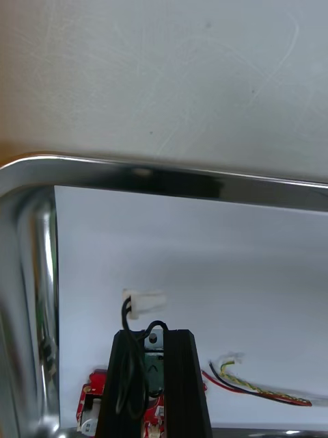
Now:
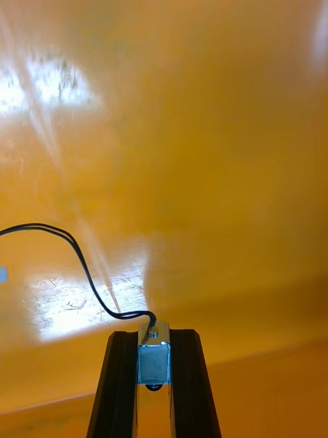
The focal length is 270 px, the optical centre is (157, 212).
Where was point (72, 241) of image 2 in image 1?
out of view
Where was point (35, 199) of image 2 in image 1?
out of view
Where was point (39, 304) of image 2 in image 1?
out of view
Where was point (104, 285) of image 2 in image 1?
out of view
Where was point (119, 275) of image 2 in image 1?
out of view
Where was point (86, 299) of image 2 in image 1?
out of view
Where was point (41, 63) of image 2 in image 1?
out of view
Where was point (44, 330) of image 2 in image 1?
out of view
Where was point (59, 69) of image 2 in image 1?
out of view
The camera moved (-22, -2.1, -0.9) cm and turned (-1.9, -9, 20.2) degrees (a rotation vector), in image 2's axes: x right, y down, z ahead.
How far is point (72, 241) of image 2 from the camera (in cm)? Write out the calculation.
In image 1: out of view, so can't triangulate
Estimated depth ~ 12.2 cm
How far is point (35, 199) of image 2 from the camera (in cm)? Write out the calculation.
In image 1: out of view, so can't triangulate
Estimated depth ~ 11.3 cm
